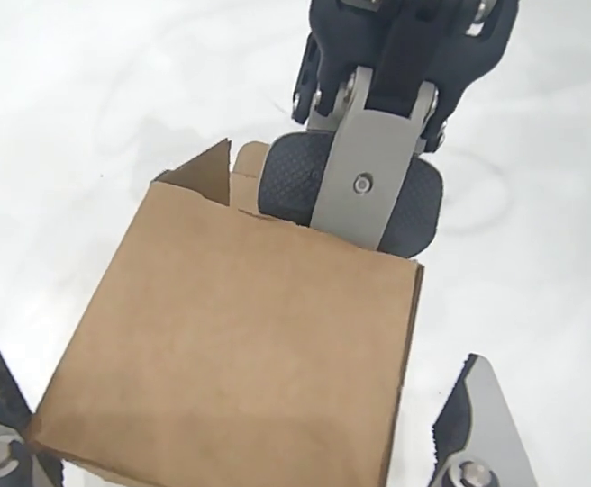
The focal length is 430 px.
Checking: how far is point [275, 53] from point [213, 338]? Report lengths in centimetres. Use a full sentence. Between point [275, 53] and point [213, 338], the distance is 25.7 cm.
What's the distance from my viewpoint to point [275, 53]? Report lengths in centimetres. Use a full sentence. The distance from the camera to point [275, 53] is 31.3 cm.
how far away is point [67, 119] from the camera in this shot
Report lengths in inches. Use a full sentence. Relative to the camera, point [67, 119] sits at a depth of 10.0 in.
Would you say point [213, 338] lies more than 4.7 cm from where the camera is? Yes.
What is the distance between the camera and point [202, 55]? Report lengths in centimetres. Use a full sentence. From where the picture was taken, point [202, 55] is about 30.3 cm away.
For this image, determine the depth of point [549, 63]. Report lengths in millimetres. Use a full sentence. From the lens, point [549, 63] is about 354 mm away.
